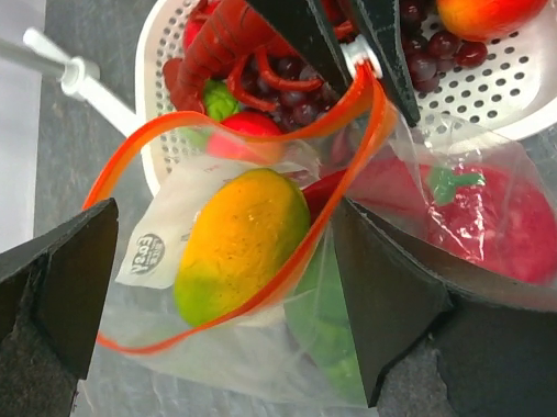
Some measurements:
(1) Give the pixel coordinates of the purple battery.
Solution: Not in this picture
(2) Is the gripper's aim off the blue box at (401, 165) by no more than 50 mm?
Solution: Not in the image
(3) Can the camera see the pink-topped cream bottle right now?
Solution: No
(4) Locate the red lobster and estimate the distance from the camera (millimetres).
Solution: (225, 35), 337 mm
